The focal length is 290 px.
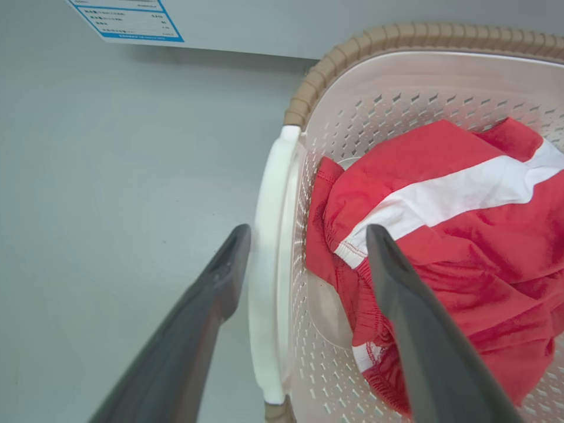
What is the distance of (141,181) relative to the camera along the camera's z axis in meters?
0.263

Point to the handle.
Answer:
(268, 235)

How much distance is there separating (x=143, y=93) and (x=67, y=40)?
0.318 feet

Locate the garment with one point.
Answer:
(459, 222)

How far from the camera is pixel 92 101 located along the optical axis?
10.99 inches

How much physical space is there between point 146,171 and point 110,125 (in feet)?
0.190

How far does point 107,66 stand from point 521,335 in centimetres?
38.8

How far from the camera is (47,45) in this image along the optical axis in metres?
0.286

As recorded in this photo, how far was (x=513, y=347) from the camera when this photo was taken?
14.3 centimetres

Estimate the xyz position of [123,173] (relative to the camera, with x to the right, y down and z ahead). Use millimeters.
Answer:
(-140, -33, 265)

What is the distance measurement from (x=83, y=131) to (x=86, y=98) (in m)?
0.033

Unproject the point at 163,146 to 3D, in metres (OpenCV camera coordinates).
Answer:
(-0.105, -0.058, 0.266)

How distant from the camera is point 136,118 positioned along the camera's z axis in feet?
0.902

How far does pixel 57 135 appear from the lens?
271mm

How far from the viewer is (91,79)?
0.282 meters

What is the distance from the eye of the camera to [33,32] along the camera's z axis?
0.945ft
